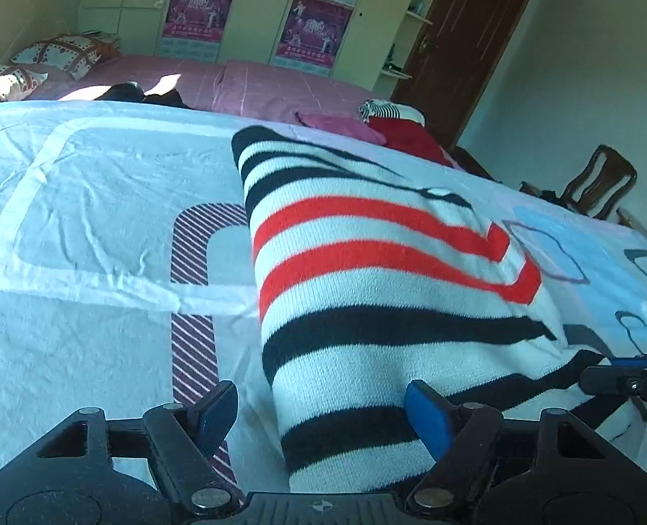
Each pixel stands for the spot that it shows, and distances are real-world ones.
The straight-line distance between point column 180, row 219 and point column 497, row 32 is three hundred fifty-six centimetres.
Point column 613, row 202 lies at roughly one hundred ninety-one centimetres from the camera.
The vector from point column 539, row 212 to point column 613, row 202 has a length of two hundred six centimetres.
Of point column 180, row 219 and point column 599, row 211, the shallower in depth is point column 180, row 219.
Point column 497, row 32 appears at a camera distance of two hundred sixty-eight centimetres.
